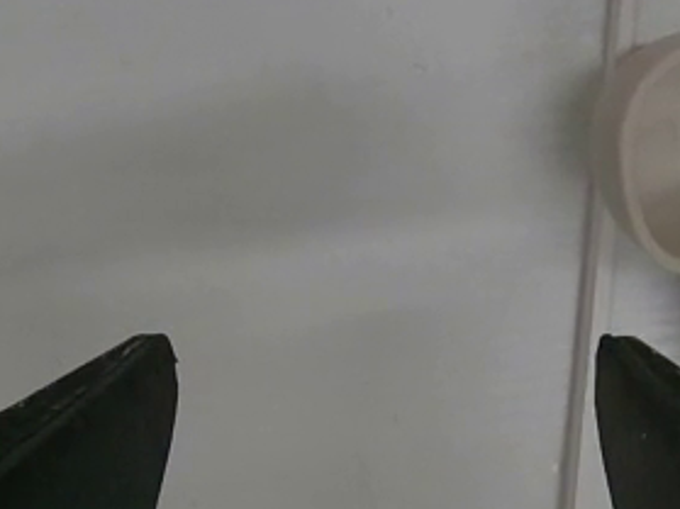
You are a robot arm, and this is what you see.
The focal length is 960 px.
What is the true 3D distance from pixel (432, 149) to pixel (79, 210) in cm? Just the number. 8.2
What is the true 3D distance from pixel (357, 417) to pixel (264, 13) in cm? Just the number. 9.5
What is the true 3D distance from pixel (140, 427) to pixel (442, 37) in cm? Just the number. 10.8
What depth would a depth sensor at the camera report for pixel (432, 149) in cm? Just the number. 20.8
